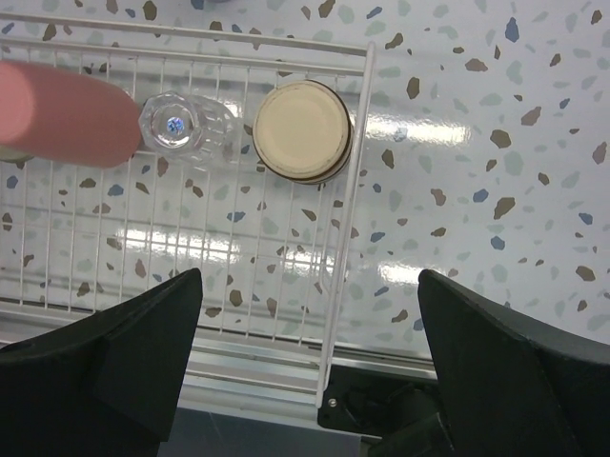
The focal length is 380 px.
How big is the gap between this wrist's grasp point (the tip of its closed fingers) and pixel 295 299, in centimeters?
25.8

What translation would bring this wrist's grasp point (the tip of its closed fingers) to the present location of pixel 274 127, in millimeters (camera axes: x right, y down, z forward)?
(-24, -89, 101)

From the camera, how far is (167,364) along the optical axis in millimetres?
116

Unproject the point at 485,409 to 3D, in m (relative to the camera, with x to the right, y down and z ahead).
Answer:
(0.042, 0.043, 0.090)

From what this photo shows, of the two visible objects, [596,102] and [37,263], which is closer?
[596,102]

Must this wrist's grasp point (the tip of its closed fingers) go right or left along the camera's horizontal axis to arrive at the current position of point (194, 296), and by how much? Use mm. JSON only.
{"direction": "left", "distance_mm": 43}

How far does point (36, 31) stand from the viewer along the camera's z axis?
0.386 m

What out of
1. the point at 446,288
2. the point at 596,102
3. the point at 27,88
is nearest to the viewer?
the point at 446,288

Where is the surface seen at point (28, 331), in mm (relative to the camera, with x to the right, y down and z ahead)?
(-330, 113, 430)

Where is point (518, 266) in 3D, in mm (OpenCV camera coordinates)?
(209, 32, 378)

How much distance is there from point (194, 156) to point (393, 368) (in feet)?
0.958

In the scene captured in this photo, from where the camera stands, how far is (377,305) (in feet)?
1.296

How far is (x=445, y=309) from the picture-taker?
117mm

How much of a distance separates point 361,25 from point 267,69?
0.100 m

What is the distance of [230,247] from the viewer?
399 millimetres

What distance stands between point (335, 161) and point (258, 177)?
0.496 ft

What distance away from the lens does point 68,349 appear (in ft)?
0.240

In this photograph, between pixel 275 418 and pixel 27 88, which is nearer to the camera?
pixel 27 88

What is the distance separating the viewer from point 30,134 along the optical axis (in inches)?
9.81

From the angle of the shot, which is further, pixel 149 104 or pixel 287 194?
pixel 287 194

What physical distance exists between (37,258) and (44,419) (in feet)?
1.453

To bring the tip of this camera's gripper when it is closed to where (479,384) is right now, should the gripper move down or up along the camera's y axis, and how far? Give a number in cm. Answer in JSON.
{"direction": "down", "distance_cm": 2.0}

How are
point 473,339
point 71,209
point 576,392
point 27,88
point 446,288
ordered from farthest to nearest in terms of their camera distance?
point 71,209
point 27,88
point 446,288
point 473,339
point 576,392

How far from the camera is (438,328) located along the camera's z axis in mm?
123

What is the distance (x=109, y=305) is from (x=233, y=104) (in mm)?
263

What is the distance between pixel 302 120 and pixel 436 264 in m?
0.218

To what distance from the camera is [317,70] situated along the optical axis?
13.89 inches
